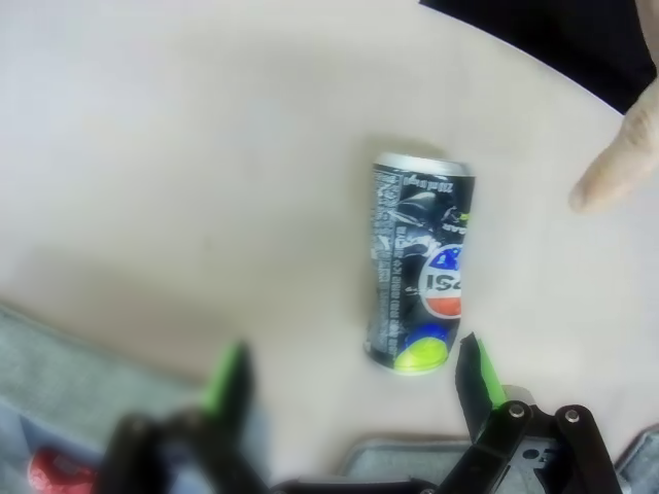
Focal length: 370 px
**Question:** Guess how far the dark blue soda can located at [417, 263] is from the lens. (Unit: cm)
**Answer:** about 17.1 centimeters

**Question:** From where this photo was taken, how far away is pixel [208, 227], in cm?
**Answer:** about 21.0 centimeters

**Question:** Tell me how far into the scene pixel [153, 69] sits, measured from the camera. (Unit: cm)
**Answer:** about 18.1 centimeters

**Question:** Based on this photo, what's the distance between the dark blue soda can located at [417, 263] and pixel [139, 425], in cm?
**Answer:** about 13.3 centimeters

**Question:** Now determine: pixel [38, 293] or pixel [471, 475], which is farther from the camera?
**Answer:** pixel [38, 293]

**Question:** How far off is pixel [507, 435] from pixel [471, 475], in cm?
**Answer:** about 1.9 centimeters

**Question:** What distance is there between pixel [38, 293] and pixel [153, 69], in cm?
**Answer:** about 18.4 centimeters

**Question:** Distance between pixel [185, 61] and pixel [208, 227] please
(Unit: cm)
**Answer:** about 9.9 centimeters

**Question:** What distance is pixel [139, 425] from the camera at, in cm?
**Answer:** about 8.6 centimeters

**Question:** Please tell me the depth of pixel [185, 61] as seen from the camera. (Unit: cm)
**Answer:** about 18.1 centimeters

